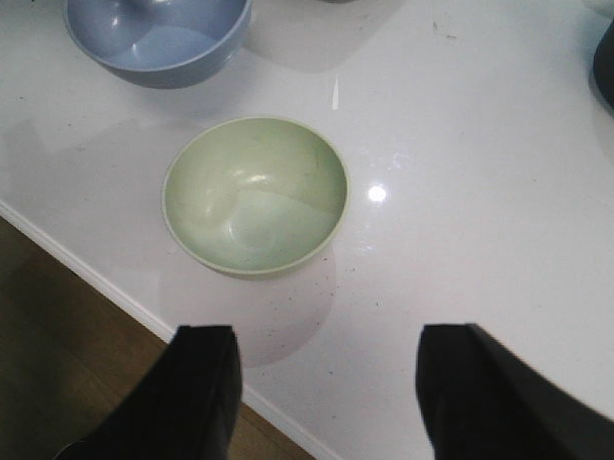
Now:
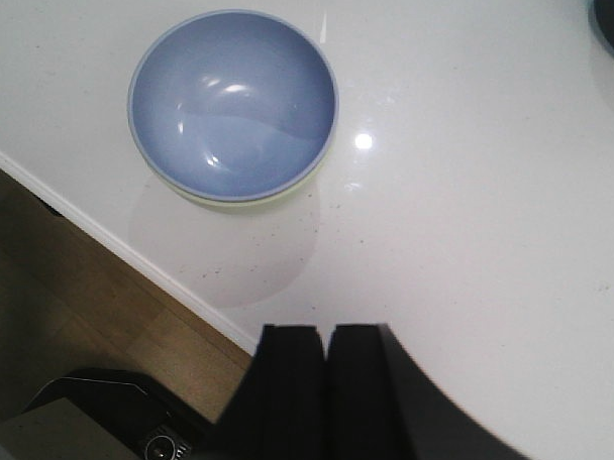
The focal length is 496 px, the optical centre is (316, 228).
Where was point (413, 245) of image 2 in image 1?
[428, 307]
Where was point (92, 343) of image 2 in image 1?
[109, 404]
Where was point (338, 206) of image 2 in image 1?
[353, 269]
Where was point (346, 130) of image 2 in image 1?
[359, 197]
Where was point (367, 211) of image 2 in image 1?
[381, 274]
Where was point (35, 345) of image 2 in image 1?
[53, 407]
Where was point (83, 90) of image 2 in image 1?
[110, 164]
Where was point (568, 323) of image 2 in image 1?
[587, 384]
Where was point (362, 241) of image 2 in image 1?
[377, 304]
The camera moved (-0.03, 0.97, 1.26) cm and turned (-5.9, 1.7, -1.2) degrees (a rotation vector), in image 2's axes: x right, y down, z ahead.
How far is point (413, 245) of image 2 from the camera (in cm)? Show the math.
Match in image 1: (428, 307)
Lens distortion: small
Corrected for the turn = (428, 307) rotated by (5.9, -1.7, 1.2) degrees = (410, 257)
Shift in y = 257 - 245 = 12 px
Pixels from centre = 257 - 228 = 29 px
Depth = (focal length × move down - pixels from centre × move ahead) / shift = (496 × 0.97 - 29 × 1.26) / 12 = (481.12 - 36.54) / 12 = 444.58 / 12 = 37.0 cm
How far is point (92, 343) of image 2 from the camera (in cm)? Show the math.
Match in image 1: (109, 404)
Lens distortion: small
Corrected for the turn = (109, 404) rotated by (5.9, -1.7, 1.2) degrees = (95, 346)
Shift in x = 95 - 92 = 3 px, too small to triangulate
Depth by eye ≈ 105.4 cm
